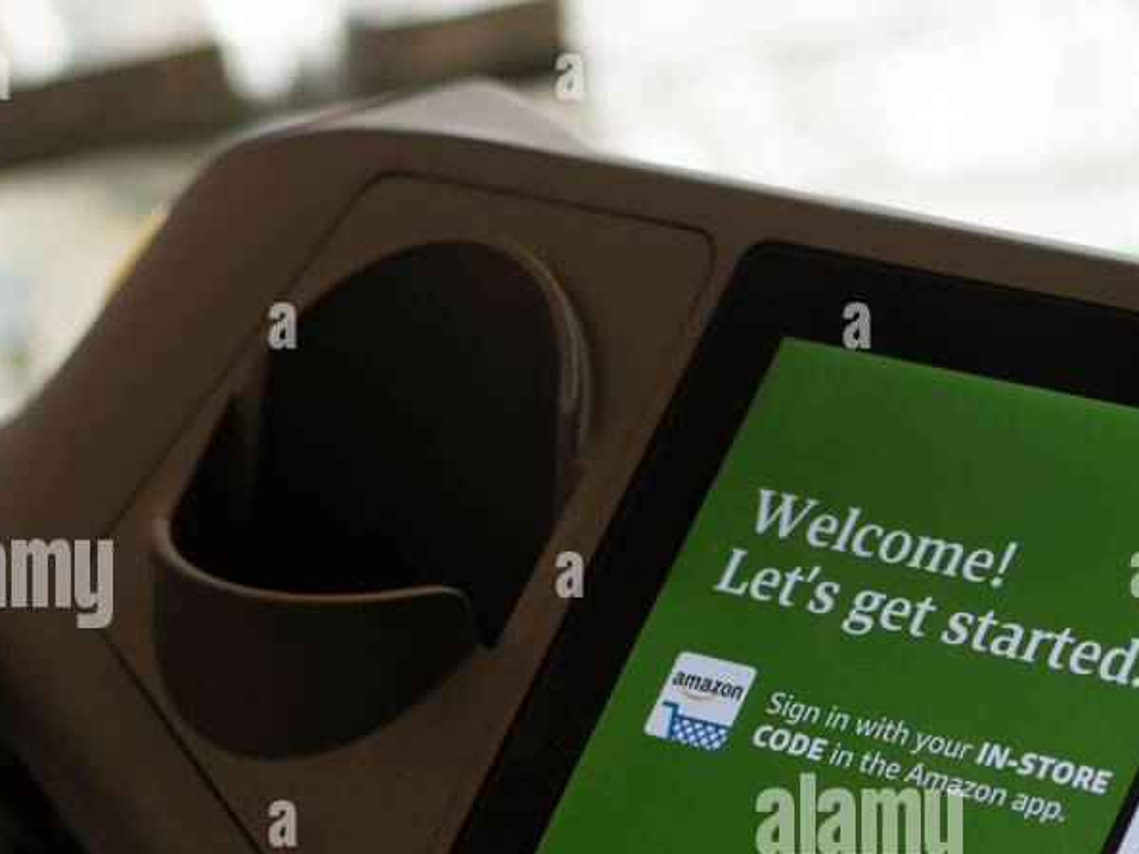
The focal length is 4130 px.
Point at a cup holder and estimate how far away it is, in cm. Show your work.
Pixel: (368, 502)
Edges: (209, 736), (533, 263)
Apparent size = √((533 - 209)² + (736 - 263)²) = 573 px
True size ≈ 10.3 cm
Distance from the camera = focal length · true size / apparent size = 4130 · 10.3 / 573 = 74.2 cm
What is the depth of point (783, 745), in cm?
68.9
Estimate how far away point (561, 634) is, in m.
0.716
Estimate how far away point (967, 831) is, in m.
0.672
